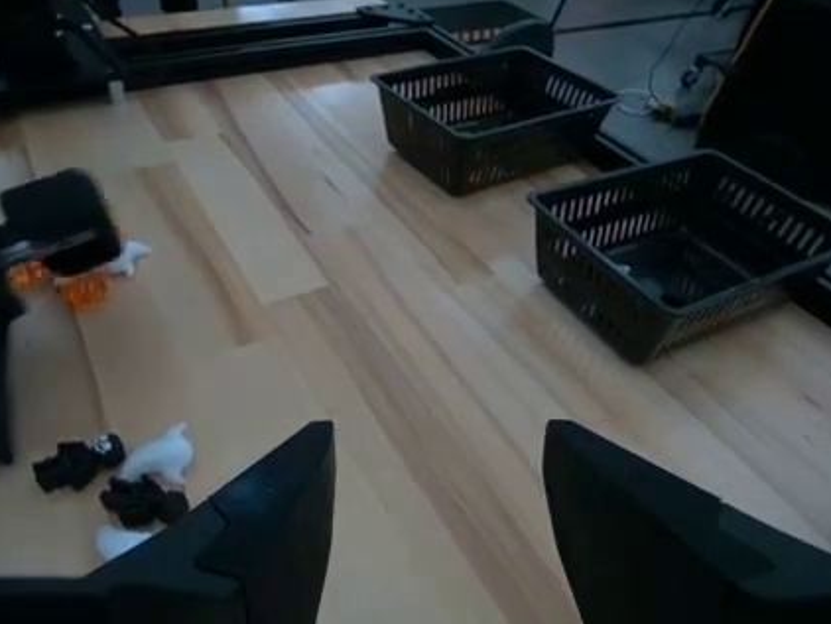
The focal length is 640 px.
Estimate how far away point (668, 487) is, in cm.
7.9
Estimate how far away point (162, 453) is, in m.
0.273
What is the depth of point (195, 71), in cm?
56.4
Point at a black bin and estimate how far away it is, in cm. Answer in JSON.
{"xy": [676, 241], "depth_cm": 42.7}
